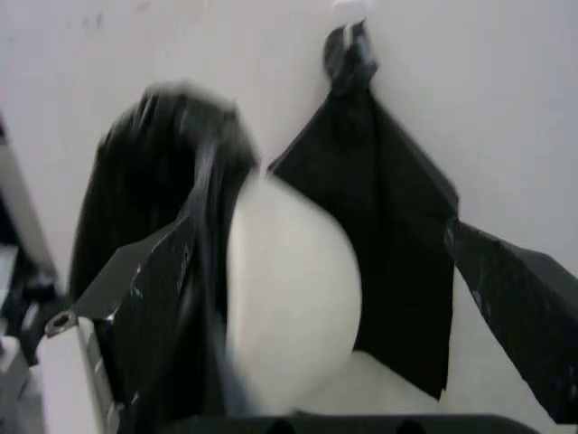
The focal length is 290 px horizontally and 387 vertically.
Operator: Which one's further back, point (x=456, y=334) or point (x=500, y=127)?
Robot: That's point (x=456, y=334).
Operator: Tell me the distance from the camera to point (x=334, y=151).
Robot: I'd estimate 42.7 cm.
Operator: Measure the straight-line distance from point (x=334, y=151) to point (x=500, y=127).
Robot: Approximately 21.6 cm.
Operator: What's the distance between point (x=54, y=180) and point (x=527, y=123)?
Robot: roughly 87.9 cm
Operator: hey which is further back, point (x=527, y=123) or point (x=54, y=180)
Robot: Point (x=54, y=180) is further away.
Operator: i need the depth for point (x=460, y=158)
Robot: Point (x=460, y=158) sits about 40.4 cm away.
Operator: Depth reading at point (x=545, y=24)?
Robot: It's 33.6 cm away.
